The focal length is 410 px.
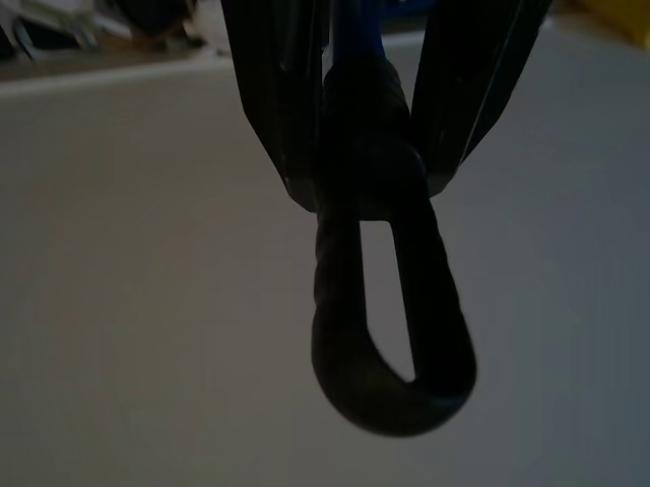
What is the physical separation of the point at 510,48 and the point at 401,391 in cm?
5.7

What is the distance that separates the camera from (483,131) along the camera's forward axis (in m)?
0.076

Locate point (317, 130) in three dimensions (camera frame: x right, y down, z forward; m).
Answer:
(-0.002, -0.020, 0.077)

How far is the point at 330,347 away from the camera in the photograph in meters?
0.070

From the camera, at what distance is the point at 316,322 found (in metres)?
0.072

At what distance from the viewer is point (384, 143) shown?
7.5 centimetres

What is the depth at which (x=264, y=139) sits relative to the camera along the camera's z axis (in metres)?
0.078

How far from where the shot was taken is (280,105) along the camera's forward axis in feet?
0.229

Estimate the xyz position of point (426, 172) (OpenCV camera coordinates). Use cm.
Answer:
(1.9, -1.3, 7.9)

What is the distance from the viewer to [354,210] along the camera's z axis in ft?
0.240

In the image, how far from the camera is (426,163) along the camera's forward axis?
81 millimetres

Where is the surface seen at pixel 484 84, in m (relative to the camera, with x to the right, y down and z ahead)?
(0.026, -0.025, 0.068)

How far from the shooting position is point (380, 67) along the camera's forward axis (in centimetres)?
9.4
